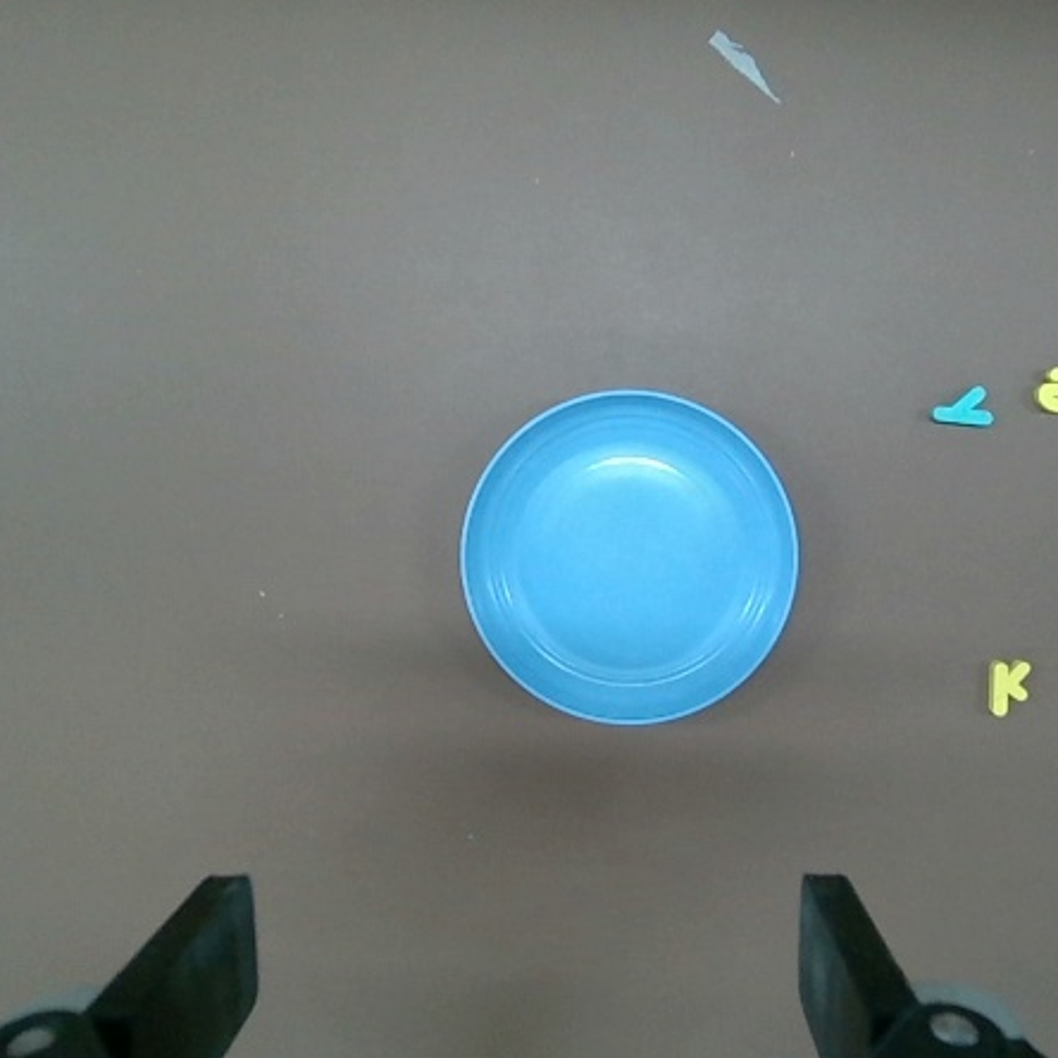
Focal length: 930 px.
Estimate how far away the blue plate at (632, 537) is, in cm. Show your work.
Real size ≈ 19.6 cm
Edges: (463, 557), (797, 557)
Apparent size = 797 - 463 = 334 px
Depth = focal length × real size / apparent size = 930 × 19.6 / 334 = 54.6 cm
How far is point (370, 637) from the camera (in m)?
0.578
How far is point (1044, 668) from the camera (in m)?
0.562
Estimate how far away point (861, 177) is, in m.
0.536
